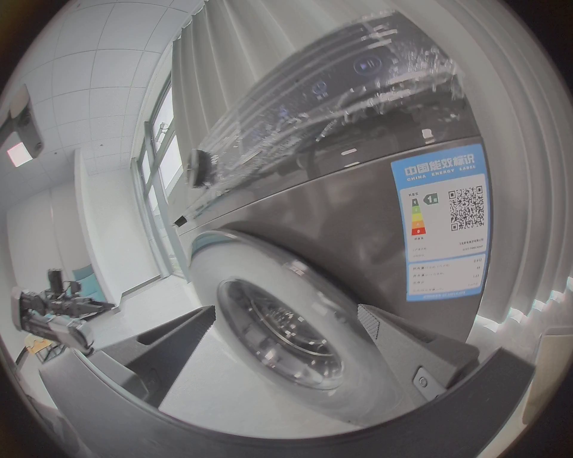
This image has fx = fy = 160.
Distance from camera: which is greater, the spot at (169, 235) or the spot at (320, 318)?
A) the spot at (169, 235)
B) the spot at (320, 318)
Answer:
A) the spot at (169, 235)
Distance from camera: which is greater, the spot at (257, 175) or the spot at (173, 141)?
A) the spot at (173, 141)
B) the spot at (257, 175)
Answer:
A) the spot at (173, 141)
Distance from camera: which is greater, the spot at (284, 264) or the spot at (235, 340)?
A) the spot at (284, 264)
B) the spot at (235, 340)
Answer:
B) the spot at (235, 340)
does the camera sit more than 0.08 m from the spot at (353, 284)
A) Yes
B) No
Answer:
A) Yes
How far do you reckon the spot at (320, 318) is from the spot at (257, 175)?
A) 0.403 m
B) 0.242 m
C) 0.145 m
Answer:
C) 0.145 m
